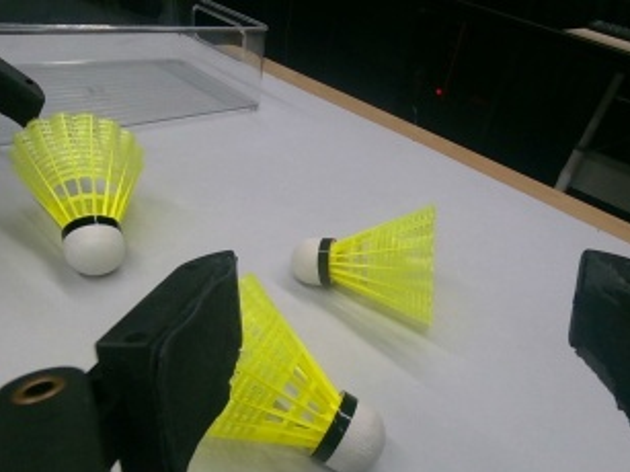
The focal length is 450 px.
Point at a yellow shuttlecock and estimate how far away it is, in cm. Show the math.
Position in the image: (74, 154)
Edges: (54, 116), (124, 242)
Span in pixels = √((124 - 54)² + (242 - 116)²) = 144 px
Actual span ≈ 7.6 cm
Distance from the camera = focal length × actual span / span in pixels = 450 × 7.6 / 144 = 23.8 cm
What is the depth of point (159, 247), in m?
0.255
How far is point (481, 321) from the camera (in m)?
0.262
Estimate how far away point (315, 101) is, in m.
0.505
